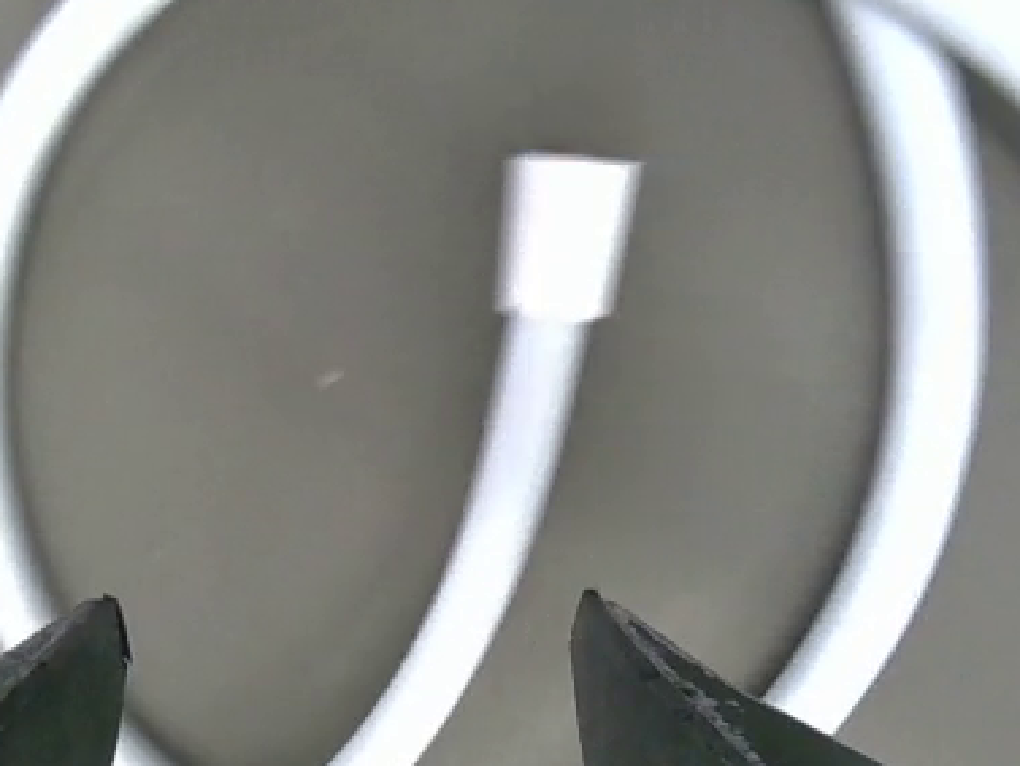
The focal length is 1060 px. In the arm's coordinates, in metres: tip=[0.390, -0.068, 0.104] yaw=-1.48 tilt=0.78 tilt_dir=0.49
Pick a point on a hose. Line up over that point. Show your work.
Hose: pixel (518, 442)
Where the gripper would land: (476, 525)
Offset right in the image ≈ 0.009 m
Offset up in the image ≈ 0.017 m
Image right, in the arm's axes = (cos(yaw), sin(yaw)) = (cos(-1.48), sin(-1.48)) = (0.091, -0.996)
Image up, in the arm's axes = (-sin(yaw), cos(yaw)) = (0.996, 0.091)
Move = offset right * image right + offset up * image up = 0.009 * (0.091, -0.996) + 0.017 * (0.996, 0.091) = (0.018, -0.007) m
Goal = tip + move = (0.390, -0.068) + (0.018, -0.007) = (0.408, -0.075) m
Length of the move = sqrt(0.018^2 + (-0.007)^2) = 0.019 m
Lined up before moving (within 0.02 m)? 0.019 < 0.02, so yes
